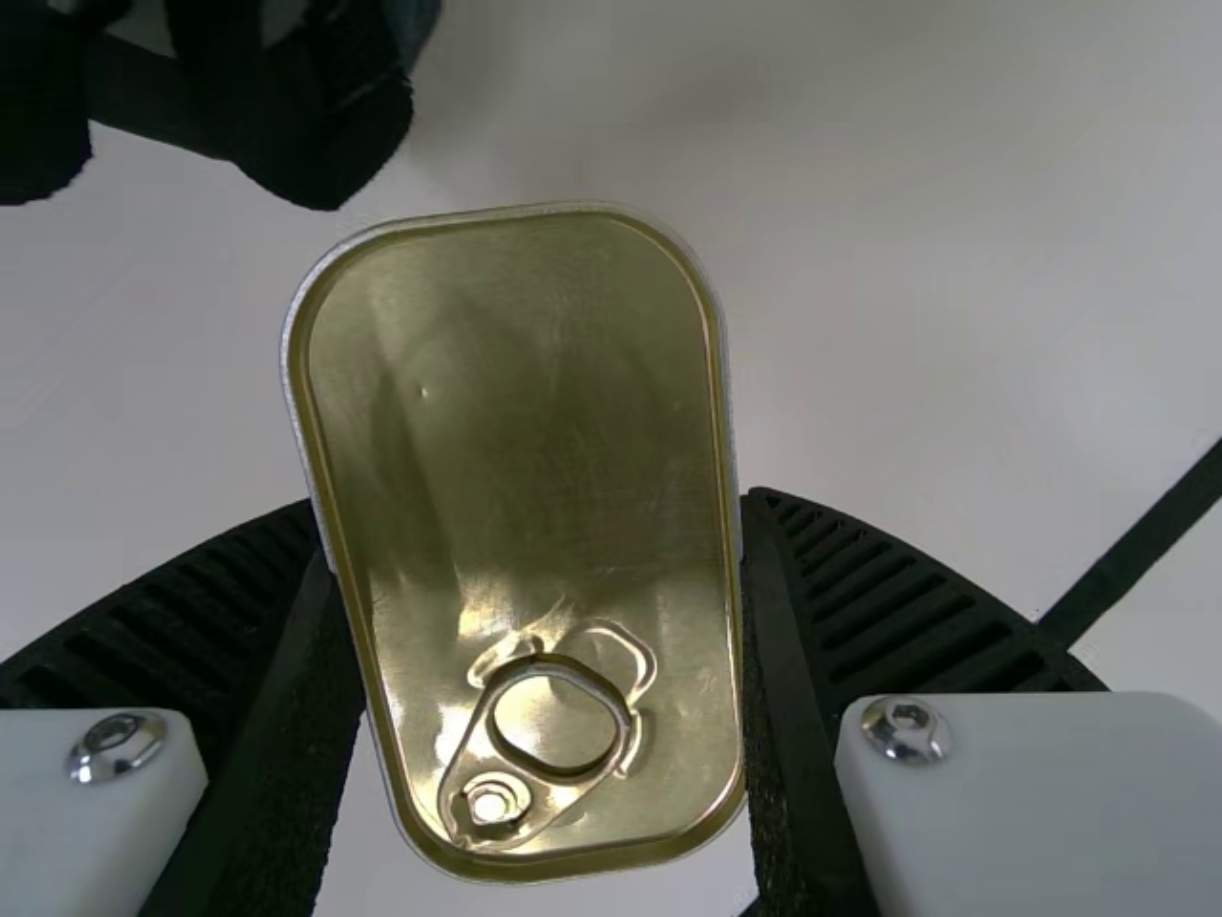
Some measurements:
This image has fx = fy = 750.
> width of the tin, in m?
~0.054 metres
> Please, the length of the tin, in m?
~0.093 metres
